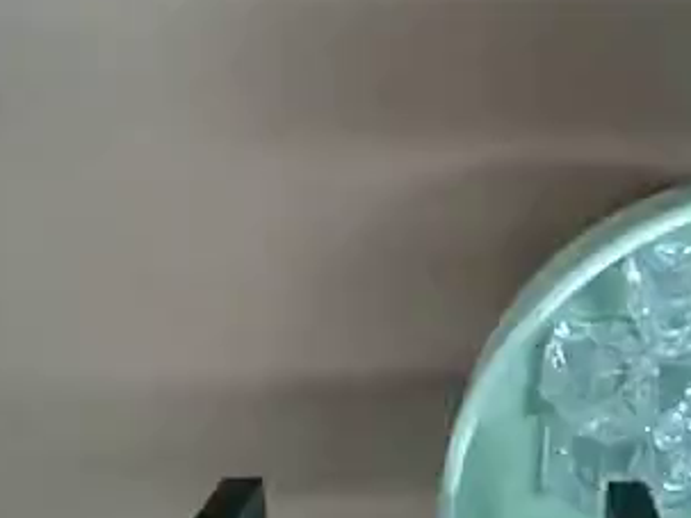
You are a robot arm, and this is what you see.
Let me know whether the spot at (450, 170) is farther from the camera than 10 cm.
yep

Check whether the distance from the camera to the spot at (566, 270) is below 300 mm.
yep

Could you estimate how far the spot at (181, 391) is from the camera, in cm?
20.1

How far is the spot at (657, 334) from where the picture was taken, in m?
0.176

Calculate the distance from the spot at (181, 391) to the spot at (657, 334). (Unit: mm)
103

